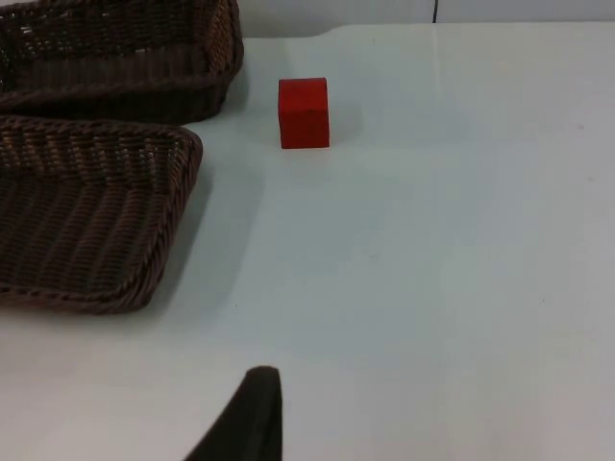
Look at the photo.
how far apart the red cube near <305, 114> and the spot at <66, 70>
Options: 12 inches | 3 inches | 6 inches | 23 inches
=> 12 inches
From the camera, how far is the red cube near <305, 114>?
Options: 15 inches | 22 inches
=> 22 inches
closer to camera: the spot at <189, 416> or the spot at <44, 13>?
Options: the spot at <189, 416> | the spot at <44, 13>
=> the spot at <189, 416>
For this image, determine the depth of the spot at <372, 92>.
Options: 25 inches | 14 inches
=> 25 inches
